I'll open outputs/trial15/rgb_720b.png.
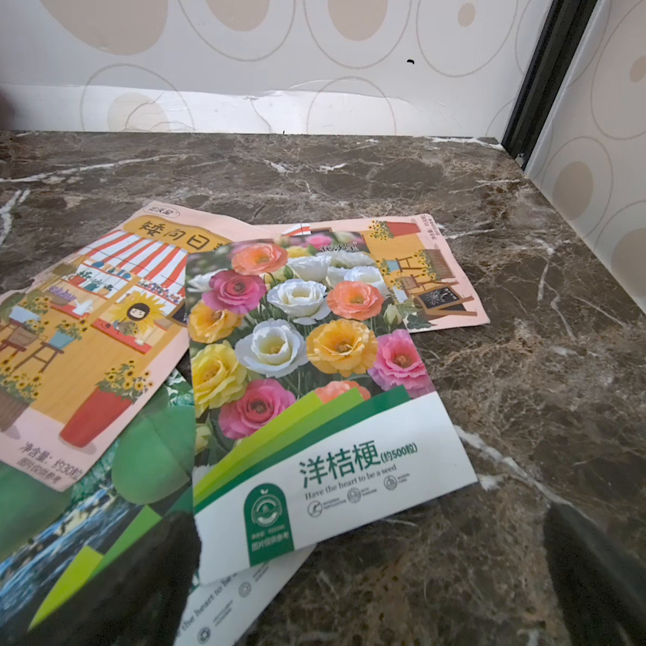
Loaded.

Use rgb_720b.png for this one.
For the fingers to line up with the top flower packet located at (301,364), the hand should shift 4 cm to the left.
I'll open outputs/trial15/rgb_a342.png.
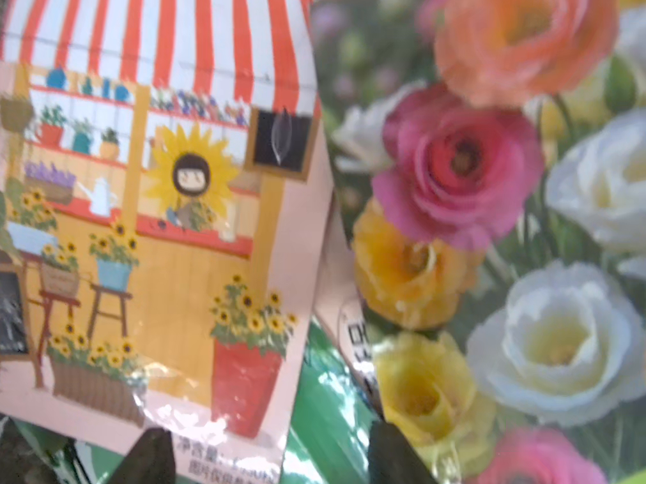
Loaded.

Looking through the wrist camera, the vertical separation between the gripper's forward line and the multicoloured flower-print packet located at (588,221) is 4 cm up.
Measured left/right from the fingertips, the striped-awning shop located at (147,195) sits 3 cm to the left.
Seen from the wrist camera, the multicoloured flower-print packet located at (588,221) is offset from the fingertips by 7 cm to the right.
